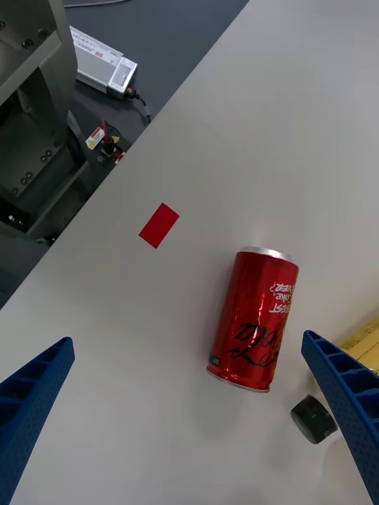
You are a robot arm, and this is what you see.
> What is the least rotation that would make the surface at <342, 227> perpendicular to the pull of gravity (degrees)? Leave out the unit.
0
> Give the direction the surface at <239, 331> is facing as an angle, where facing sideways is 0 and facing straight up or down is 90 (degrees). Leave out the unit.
50
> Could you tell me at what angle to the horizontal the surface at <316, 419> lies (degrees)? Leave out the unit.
35
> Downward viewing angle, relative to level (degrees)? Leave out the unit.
75
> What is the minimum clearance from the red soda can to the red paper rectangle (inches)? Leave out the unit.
2.3
